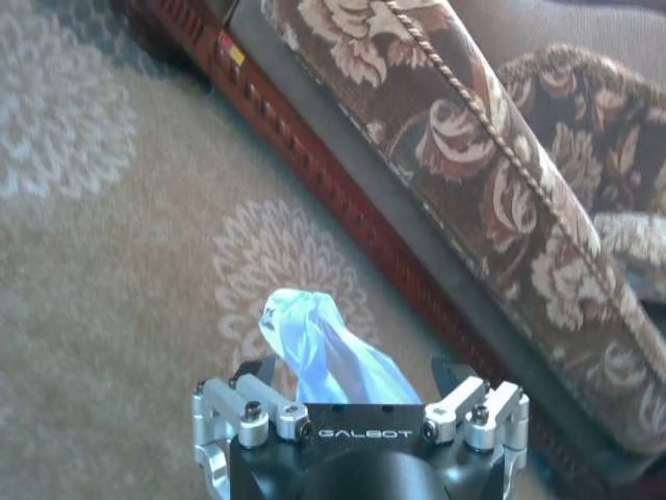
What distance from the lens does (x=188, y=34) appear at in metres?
0.67

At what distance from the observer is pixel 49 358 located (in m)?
0.38

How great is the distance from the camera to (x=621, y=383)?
807 mm

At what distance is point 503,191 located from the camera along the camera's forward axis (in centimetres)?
65.0

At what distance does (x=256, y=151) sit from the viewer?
2.767 ft

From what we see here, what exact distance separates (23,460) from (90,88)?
17.93 inches

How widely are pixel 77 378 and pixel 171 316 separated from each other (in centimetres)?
13.2

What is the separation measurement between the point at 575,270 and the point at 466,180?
0.961 feet

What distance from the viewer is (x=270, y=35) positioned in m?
0.66

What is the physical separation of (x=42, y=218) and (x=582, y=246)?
3.058 feet

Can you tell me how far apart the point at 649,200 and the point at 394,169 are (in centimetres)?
125.1

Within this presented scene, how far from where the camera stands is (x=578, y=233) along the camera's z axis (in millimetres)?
701

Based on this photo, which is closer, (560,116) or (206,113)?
(206,113)

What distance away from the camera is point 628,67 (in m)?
1.33

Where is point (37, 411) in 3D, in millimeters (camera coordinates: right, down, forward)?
(-320, 126, 358)

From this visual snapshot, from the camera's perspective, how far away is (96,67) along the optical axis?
61.0 cm

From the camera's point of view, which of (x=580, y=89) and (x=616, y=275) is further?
(x=580, y=89)

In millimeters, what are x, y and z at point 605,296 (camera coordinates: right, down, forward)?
(578, 70, 733)

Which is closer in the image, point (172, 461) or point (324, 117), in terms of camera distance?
point (172, 461)

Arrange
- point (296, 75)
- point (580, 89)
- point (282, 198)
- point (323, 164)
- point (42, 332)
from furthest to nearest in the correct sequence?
point (580, 89)
point (282, 198)
point (323, 164)
point (296, 75)
point (42, 332)

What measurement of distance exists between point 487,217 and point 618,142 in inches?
36.68

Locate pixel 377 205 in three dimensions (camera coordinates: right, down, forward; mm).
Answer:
(89, -84, 788)

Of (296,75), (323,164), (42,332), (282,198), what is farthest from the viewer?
(282,198)
